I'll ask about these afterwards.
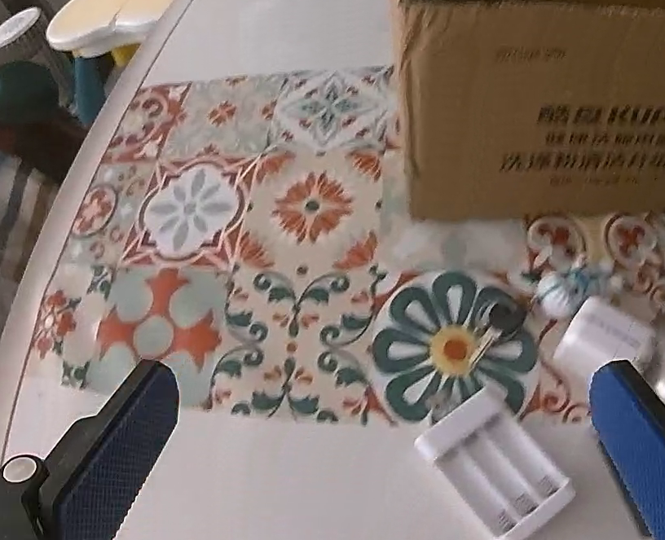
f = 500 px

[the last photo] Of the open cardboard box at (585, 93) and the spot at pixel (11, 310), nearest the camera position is the open cardboard box at (585, 93).
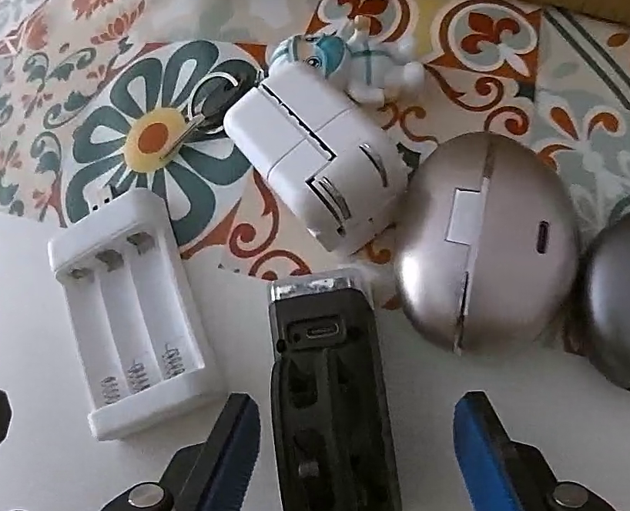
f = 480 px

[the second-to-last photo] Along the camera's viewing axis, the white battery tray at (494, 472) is 22 cm out.
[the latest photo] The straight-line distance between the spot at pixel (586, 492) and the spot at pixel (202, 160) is 16 cm.
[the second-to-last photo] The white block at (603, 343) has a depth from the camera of 21 cm.
